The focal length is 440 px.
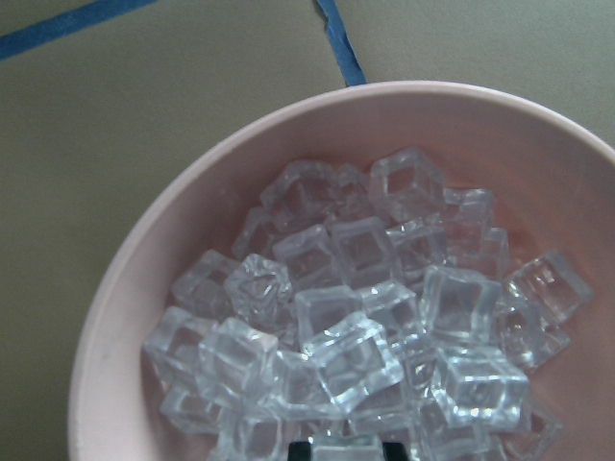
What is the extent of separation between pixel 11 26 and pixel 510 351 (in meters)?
0.269

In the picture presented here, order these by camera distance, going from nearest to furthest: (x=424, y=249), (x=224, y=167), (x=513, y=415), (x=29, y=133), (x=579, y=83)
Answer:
(x=224, y=167), (x=513, y=415), (x=424, y=249), (x=29, y=133), (x=579, y=83)

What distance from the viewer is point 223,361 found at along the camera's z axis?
15.9 centimetres

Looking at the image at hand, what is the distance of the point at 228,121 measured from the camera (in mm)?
220

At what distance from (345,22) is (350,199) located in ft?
0.334

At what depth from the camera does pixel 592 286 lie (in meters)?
0.176

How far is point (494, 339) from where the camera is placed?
17.2 centimetres

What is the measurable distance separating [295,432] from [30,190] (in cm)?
16.7

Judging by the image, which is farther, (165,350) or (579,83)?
(579,83)

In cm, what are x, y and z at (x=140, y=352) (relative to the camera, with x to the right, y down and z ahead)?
(-6.0, 4.4, 15.8)

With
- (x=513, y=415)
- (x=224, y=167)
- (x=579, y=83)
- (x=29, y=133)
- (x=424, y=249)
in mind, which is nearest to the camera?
(x=224, y=167)

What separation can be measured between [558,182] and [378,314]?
0.079 meters

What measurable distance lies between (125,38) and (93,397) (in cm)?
16.8

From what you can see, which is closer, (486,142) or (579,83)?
(486,142)

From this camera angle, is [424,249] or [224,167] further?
[424,249]

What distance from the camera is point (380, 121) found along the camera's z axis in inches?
5.84

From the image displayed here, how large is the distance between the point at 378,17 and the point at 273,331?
0.165 m

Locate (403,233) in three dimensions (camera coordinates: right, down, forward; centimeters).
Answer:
(3.8, 0.2, 17.8)

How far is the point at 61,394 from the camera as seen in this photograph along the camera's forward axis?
0.217 meters

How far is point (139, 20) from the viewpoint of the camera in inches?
8.48

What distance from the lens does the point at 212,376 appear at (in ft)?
0.525

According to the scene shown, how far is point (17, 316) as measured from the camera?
21.4cm

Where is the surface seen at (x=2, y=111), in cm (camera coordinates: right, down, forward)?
(-14.6, -5.6, 21.1)
